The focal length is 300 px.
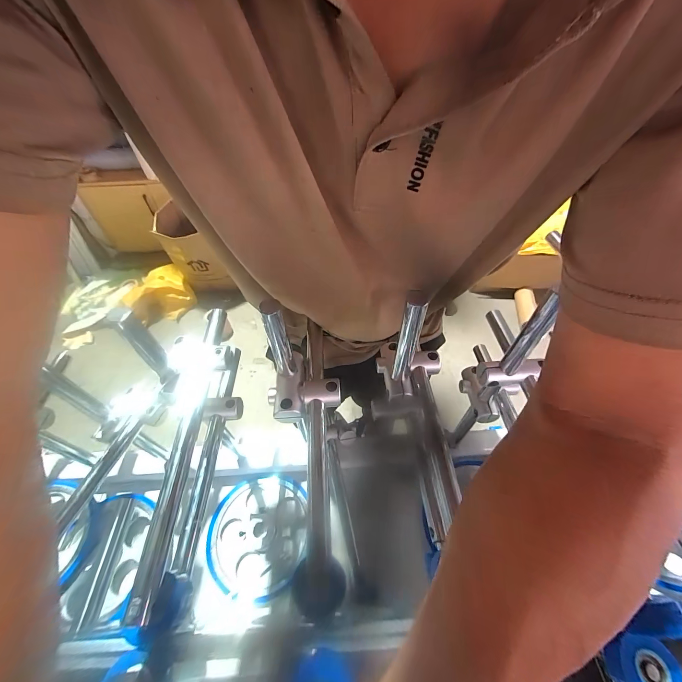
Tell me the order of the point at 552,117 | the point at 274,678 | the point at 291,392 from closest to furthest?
the point at 552,117 → the point at 291,392 → the point at 274,678

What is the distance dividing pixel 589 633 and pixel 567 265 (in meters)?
0.178

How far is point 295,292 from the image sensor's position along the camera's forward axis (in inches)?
11.77

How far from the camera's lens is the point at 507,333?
16.86 inches

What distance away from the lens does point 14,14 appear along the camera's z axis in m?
0.107

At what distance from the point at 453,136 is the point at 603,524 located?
19.7cm

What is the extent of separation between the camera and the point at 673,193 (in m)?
0.111

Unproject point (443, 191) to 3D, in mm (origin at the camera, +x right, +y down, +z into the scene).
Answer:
(57, -83, 165)

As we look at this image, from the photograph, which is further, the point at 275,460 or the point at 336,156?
the point at 275,460

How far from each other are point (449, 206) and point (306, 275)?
0.136 m

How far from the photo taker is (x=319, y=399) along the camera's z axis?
0.343 m

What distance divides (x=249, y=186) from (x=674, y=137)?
193mm

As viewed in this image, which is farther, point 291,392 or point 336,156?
point 291,392

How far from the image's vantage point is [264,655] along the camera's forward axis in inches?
16.72

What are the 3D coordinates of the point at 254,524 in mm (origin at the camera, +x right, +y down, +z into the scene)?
(-156, 334, 540)

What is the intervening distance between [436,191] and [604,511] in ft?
0.601

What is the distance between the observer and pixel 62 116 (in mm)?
125

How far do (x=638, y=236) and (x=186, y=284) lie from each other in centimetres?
190.3

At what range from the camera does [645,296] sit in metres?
0.124

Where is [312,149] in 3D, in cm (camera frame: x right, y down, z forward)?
(-1.6, -11.0, 17.1)

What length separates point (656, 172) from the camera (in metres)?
0.114

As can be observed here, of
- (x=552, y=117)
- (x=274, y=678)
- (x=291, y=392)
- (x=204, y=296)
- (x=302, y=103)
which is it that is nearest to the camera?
(x=552, y=117)

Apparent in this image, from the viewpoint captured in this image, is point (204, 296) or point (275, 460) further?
point (204, 296)
